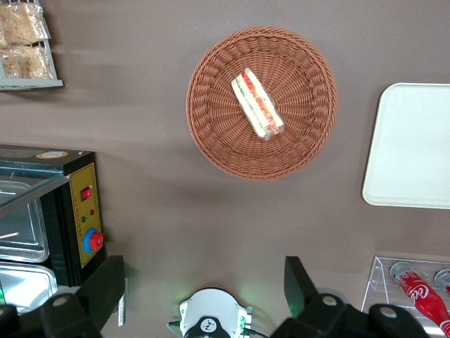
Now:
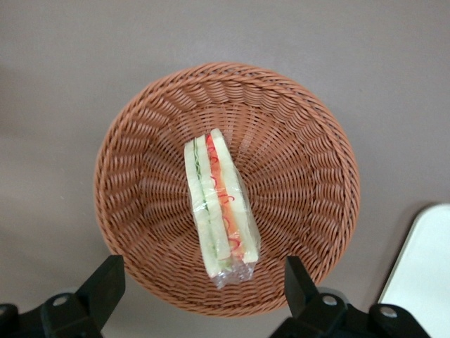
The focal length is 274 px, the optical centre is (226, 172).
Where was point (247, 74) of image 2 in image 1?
[258, 31]
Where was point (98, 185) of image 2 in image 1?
[189, 115]
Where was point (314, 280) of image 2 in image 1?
[321, 143]
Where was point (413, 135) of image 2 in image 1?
[368, 44]
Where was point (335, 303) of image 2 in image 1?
on the gripper
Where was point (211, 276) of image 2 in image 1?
[262, 136]
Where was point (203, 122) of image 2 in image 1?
[238, 67]
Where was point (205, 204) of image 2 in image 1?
[250, 106]
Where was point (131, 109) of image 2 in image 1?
[200, 67]
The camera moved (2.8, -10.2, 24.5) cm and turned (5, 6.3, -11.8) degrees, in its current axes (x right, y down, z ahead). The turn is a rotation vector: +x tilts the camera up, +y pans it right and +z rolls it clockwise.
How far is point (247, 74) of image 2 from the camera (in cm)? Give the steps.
In image 1: (258, 31)
Lens distortion: small
With the camera's turn undone = (258, 31) rotated by (-5, -6.3, 11.8) degrees = (252, 67)
Disparity in y = 67 - 74 = -7 px, too small to triangulate
Depth by eye ≈ 26.8 cm
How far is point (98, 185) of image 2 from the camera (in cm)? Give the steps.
In image 1: (189, 115)
Lens distortion: small
With the camera's turn undone = (189, 115) rotated by (-5, -6.3, 11.8) degrees = (169, 129)
Disparity in x = 169 - 98 = 71 px
Pixels from centre = 169 - 226 = -57 px
Depth = (focal length * move right - pixels from centre * move ahead) / disparity = (274 * 2.8 - (-57) * 24.5) / 71 = (767.2 - (-1396.5)) / 71 = 2163.7 / 71 = 30.5 cm
